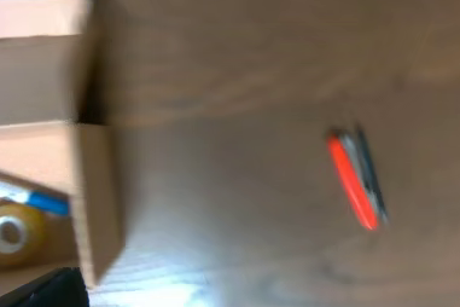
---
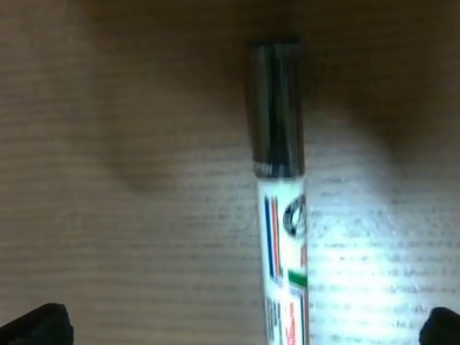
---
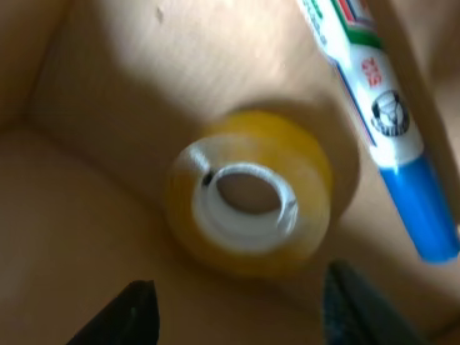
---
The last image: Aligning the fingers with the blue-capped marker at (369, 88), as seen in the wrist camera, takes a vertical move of 4cm up.
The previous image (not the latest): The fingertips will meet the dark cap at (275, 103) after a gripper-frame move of 1cm right, 5cm up and 3cm forward.
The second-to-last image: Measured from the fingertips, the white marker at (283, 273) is 3cm away.
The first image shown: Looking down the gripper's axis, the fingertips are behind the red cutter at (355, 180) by 30cm.
